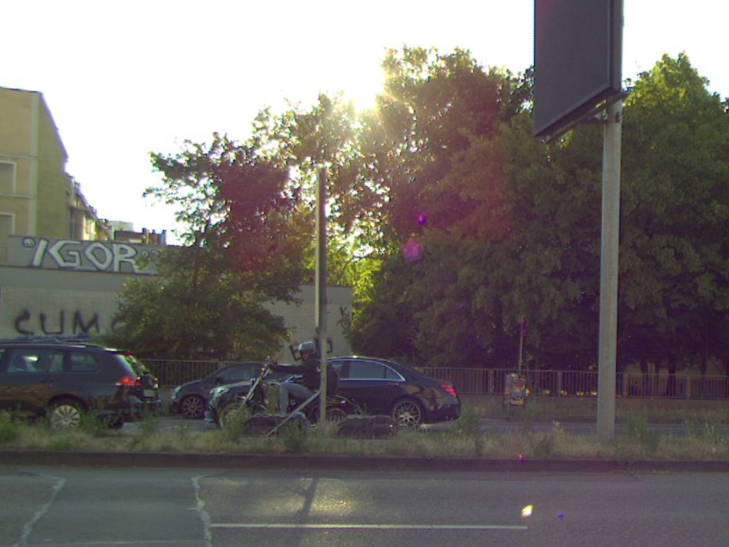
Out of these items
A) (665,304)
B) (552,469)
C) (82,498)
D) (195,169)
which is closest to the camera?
(82,498)

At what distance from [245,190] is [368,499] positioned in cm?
2116

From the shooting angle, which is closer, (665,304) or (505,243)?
(505,243)

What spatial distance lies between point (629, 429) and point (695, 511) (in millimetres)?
3722

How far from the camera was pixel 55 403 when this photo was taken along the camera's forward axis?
1184 centimetres

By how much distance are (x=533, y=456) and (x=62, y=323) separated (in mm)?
31887

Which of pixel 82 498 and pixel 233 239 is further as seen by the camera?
pixel 233 239

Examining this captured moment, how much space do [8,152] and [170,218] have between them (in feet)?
128

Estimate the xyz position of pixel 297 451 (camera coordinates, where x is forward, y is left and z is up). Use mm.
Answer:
(10108, 784, -2075)

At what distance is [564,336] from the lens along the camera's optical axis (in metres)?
28.2

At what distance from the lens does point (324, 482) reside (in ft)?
28.5

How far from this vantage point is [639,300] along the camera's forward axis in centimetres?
2715

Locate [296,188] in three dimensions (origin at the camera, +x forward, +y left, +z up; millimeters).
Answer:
(73089, 5515, 6758)

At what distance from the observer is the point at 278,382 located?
13690 mm

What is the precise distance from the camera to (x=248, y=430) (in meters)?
10.9

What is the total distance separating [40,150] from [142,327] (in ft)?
141

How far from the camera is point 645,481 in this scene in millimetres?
8885

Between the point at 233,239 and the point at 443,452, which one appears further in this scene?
the point at 233,239

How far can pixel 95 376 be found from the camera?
13487mm

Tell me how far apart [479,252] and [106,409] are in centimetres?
1752

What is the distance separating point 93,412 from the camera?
1173cm

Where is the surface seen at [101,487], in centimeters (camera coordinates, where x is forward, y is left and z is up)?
(824, 248, -198)

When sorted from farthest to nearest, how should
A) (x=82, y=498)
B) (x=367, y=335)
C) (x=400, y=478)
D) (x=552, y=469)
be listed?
(x=367, y=335) > (x=552, y=469) > (x=400, y=478) > (x=82, y=498)
